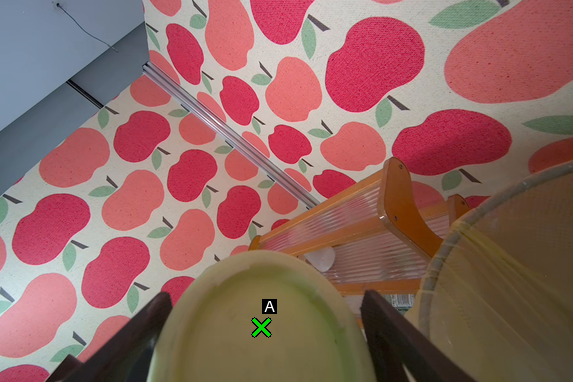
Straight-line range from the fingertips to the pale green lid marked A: 1.2 cm.
